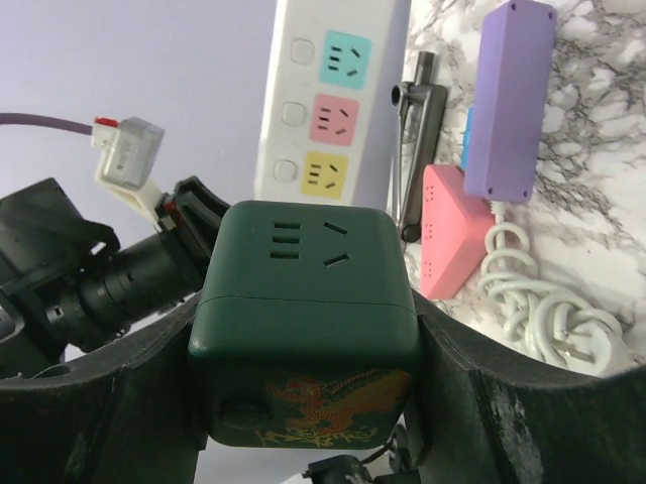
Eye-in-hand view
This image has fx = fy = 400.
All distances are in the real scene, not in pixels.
Q1. How long would a straight line from the spot at [144, 98] to the spot at [246, 89] be?
A1. About 14.3 cm, straight-line.

Q2. How long would a straight line from the spot at [70, 331] to the spot at [465, 21] be?
A2. About 48.6 cm, straight-line.

Q3. How long would a straight line from the spot at [253, 410] to the spot at [470, 73] be?
A3. About 43.3 cm, straight-line.

Q4. Is the spot at [306, 77] located more distant from the camera compared to the spot at [465, 21]? Reply YES or NO.
A4. NO

Q5. Need the camera-distance difference: the spot at [144, 98] minus the spot at [253, 410].
A5. 45.2 cm more distance.

Q6. what is distance of the spot at [246, 89] to the camera
A6. Depth: 58.4 cm.

Q7. Distance from camera to the spot at [70, 331]: does it exceed 20 cm? Reply YES or NO.
A7. YES

